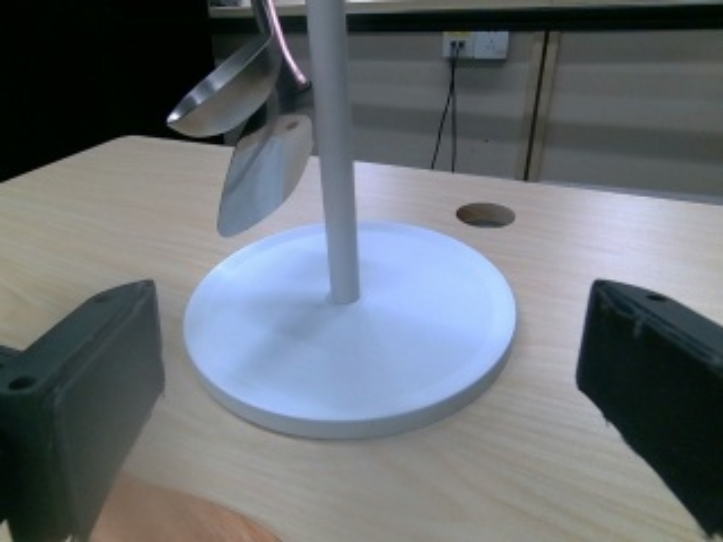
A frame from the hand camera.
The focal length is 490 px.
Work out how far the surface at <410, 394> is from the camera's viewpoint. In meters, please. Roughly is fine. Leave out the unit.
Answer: 0.24
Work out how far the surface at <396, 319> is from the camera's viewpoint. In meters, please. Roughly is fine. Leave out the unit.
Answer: 0.29
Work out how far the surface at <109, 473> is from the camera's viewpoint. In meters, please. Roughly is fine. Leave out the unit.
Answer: 0.07
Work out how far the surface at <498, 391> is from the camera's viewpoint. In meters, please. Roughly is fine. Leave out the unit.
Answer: 0.26
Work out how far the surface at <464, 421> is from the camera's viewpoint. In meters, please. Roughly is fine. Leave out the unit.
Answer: 0.24
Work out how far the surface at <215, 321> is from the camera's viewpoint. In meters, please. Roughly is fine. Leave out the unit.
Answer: 0.30
